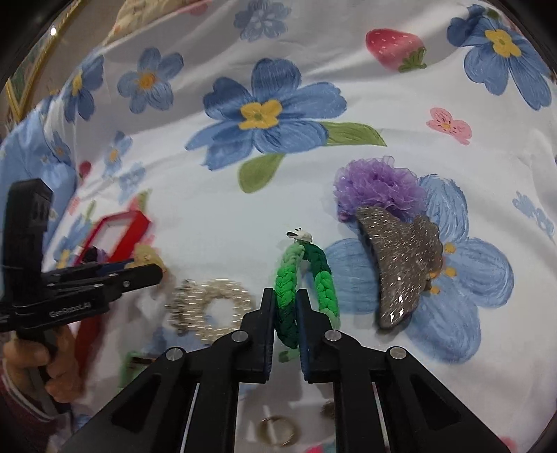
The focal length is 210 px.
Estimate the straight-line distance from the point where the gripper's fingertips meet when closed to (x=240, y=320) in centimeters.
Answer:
4.3

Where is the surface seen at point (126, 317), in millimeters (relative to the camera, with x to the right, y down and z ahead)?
(-177, 88, 184)

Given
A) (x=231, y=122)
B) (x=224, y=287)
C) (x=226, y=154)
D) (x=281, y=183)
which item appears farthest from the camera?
(x=231, y=122)

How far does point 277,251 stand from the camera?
181mm

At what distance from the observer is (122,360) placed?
151mm

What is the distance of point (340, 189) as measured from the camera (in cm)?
18.2

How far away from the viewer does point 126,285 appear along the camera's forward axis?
13.9 centimetres

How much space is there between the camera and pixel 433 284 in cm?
12.7

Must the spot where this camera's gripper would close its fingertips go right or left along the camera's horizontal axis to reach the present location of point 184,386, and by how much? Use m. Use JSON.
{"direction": "left", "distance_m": 0.035}

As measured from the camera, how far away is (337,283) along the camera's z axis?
150 mm

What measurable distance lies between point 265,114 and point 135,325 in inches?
14.15

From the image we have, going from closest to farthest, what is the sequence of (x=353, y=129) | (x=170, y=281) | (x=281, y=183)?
(x=170, y=281), (x=281, y=183), (x=353, y=129)

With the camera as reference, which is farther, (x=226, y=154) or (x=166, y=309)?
(x=226, y=154)

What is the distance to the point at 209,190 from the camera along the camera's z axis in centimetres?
25.4

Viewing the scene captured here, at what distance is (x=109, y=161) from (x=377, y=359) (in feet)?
2.24

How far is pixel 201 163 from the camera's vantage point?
11.79 inches

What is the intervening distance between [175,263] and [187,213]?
7.0 cm

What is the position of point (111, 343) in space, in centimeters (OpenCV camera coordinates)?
(-19.8, 12.0, 16.7)

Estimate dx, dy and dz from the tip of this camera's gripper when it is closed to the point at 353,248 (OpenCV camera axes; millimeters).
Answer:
(55, -29, 36)

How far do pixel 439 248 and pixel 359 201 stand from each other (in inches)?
3.04

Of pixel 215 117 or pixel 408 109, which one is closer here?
pixel 408 109

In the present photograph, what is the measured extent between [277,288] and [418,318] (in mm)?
95

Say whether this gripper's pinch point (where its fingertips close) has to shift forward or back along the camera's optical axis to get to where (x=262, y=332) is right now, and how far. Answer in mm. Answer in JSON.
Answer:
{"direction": "back", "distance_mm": 47}

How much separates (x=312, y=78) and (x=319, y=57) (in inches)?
1.86

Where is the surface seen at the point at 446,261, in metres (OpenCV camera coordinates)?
(0.131, 0.018, 0.135)

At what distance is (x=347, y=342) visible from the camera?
2.89 inches

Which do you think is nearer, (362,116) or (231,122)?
(362,116)
